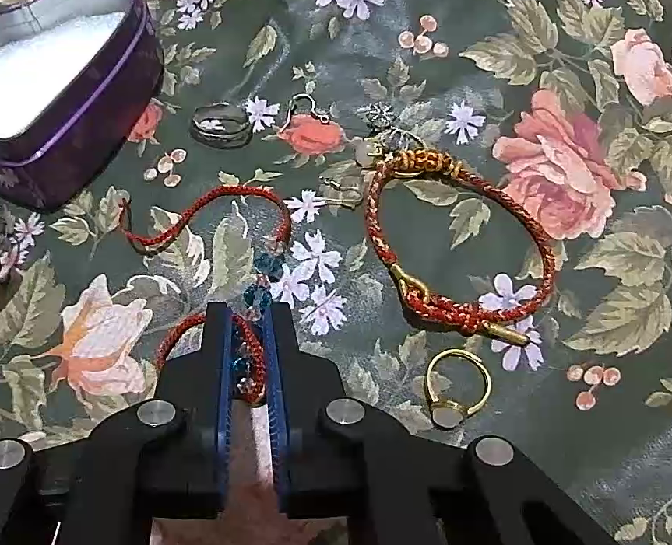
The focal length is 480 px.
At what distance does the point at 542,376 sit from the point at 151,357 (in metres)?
0.107

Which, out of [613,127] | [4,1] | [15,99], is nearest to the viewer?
[15,99]

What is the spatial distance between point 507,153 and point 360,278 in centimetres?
7.3

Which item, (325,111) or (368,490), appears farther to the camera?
(325,111)

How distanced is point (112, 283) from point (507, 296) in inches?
4.61

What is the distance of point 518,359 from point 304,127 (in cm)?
10.6

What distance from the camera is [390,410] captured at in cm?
12.1

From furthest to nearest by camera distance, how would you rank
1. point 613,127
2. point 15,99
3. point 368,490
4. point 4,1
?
point 4,1
point 613,127
point 15,99
point 368,490

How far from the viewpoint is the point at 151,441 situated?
0.072m

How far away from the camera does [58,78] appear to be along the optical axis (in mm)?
138

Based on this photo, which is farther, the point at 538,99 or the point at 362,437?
the point at 538,99

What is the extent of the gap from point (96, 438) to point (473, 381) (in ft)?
0.312

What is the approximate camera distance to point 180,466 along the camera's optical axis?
0.071 m

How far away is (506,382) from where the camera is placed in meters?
0.126

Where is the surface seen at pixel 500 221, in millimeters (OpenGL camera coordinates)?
(54, 15, -149)

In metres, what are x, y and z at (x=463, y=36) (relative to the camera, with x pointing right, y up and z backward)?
(0.052, 0.086, -0.163)

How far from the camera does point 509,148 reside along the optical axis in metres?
0.160

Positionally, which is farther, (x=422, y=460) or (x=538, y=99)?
(x=538, y=99)

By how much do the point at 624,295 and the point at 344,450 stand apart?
0.101 m

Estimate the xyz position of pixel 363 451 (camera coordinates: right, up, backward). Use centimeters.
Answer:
(0.5, -3.0, -7.7)

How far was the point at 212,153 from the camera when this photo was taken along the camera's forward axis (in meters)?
0.154

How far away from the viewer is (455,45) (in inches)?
6.42

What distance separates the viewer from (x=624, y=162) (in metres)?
0.151
